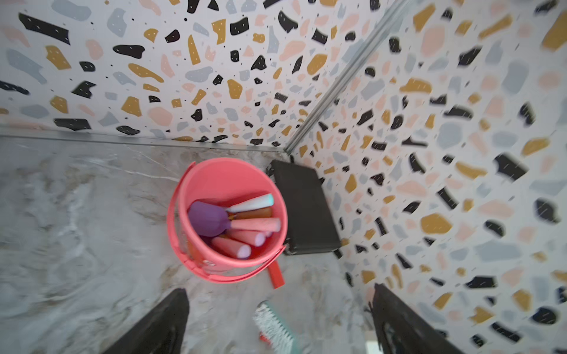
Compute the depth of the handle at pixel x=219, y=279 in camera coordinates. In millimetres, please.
370 millimetres
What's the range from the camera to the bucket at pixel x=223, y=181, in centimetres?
44.9 centimetres
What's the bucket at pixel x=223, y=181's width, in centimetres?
22.6 centimetres
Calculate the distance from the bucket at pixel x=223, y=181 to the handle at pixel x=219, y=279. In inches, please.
7.5 inches
